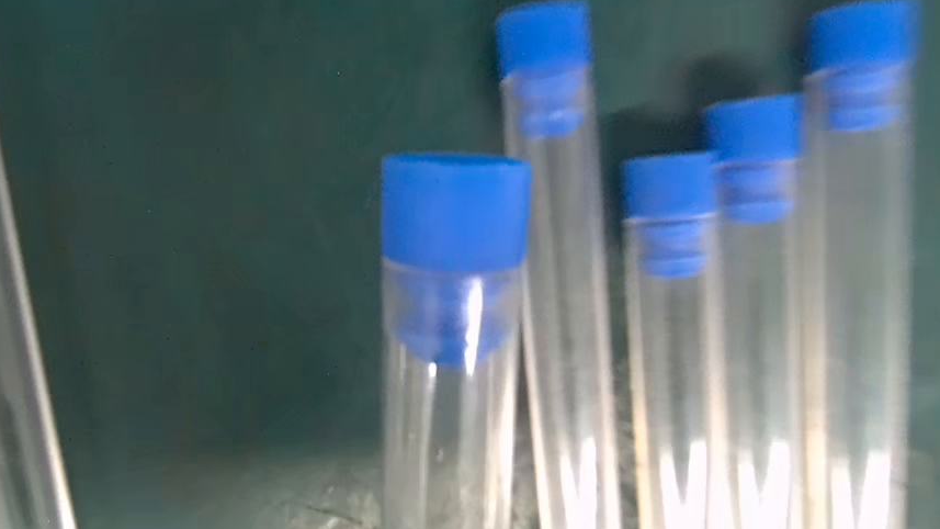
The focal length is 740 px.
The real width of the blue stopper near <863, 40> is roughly 0.017 m.
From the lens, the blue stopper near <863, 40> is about 0.128 m away.
